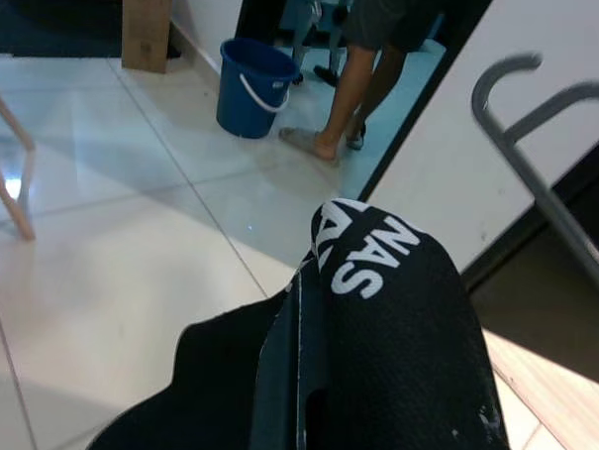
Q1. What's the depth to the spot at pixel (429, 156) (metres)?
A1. 1.025 metres

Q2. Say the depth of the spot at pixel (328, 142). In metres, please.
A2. 1.555 metres

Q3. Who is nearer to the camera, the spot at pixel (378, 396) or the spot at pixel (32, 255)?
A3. the spot at pixel (378, 396)

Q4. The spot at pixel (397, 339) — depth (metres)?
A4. 0.071 metres

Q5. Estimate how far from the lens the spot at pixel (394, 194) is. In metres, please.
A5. 1.144 metres

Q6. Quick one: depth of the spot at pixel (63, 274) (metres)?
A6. 0.949 metres

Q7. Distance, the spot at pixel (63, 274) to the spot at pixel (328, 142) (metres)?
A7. 0.994 metres

